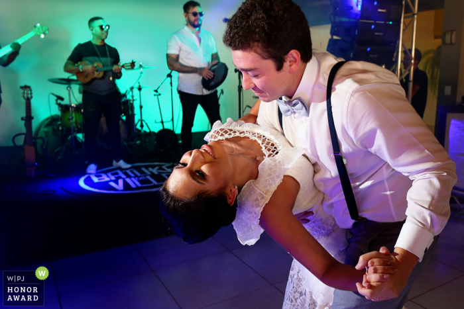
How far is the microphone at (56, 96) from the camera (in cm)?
499.2
